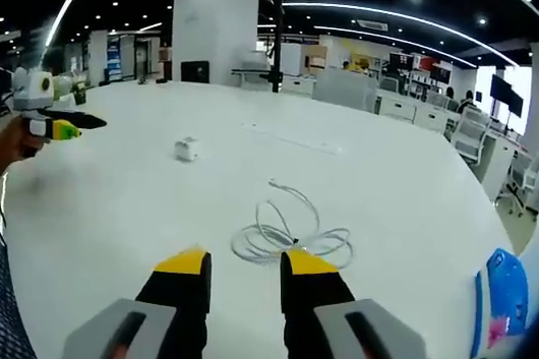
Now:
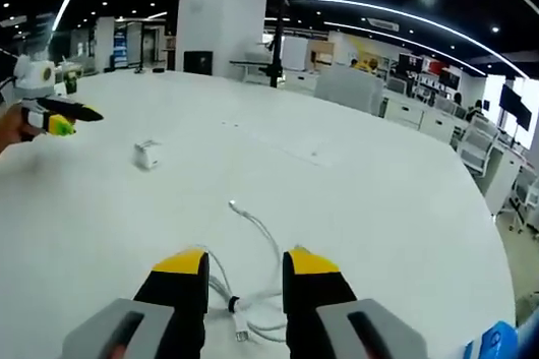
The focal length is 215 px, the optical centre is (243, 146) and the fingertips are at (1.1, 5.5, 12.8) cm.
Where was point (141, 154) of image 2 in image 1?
[184, 148]
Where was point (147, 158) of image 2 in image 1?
[190, 151]
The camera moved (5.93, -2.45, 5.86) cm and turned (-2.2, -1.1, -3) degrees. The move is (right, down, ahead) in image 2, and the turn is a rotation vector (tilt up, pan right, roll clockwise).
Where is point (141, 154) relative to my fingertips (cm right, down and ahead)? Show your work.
Same point in image 1: (184, 148)
Lens distortion: too large to triangulate
Depth ≈ 32.0 cm
Right of the camera ≈ -16.5 cm
Down from the camera ≈ 1.3 cm
From the fingertips = (right, down, depth) - fingertips = (-16.5, 1.3, 32.0) - (1.1, 5.5, 12.8) = (-17.6, -4.2, 19.2) cm
Would the fingertips close on that exact spot? no
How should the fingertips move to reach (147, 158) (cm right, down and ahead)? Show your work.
Same point in image 1: (190, 151)
Lens distortion: too large to triangulate
Depth ≈ 31.4 cm
Right of the camera ≈ -15.1 cm
Down from the camera ≈ 1.9 cm
From the fingertips = (right, down, depth) - fingertips = (-15.1, 1.9, 31.4) - (1.1, 5.5, 12.8) = (-16.2, -3.6, 18.6) cm
Would the fingertips close on that exact spot? no
